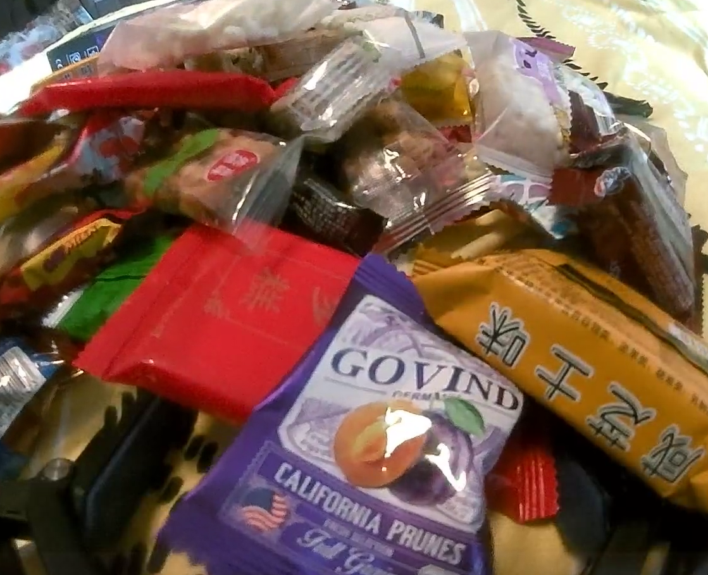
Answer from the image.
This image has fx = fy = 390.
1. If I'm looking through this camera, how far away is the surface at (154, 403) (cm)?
8.1 cm from the camera.
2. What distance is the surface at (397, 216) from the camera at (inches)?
Close to 4.5 in.
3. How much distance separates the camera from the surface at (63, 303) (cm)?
Estimated at 10.6 cm.
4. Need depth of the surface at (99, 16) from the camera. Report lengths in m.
I'd estimate 1.487 m.
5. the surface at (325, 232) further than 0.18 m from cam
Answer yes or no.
No.
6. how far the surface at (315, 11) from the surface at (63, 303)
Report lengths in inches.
About 6.0 in.
